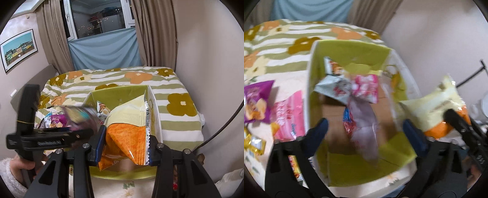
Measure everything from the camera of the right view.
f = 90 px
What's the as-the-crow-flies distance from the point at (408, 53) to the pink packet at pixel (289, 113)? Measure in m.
Approx. 1.011 meters.
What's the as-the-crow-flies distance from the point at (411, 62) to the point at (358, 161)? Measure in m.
Approx. 0.920 meters.
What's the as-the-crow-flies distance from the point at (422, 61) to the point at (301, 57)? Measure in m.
Approx. 0.954 meters.
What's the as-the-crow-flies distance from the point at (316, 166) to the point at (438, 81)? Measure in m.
Approx. 0.831 meters.
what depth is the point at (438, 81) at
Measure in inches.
Approx. 22.8 inches.
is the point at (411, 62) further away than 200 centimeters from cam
No.
